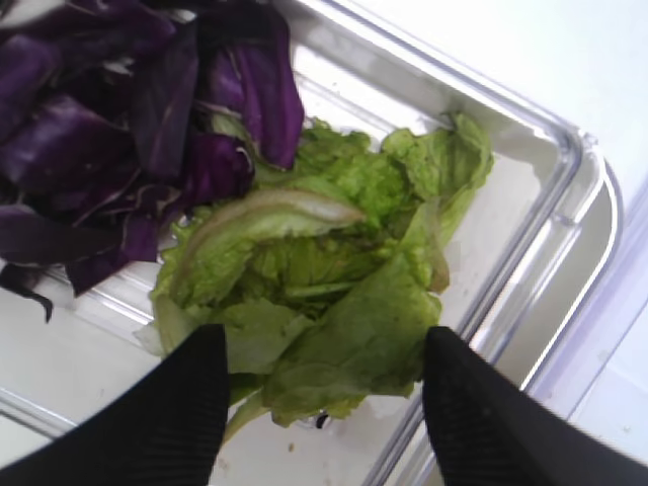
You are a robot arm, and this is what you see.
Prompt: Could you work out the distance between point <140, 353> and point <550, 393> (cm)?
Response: 15.3 centimeters

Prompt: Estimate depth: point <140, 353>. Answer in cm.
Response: 18.4 centimeters

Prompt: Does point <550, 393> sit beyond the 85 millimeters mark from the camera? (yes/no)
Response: yes

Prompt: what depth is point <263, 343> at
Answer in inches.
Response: 5.6 inches

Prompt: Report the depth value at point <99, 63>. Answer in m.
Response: 0.139 meters

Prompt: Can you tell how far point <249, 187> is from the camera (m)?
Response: 0.145 meters

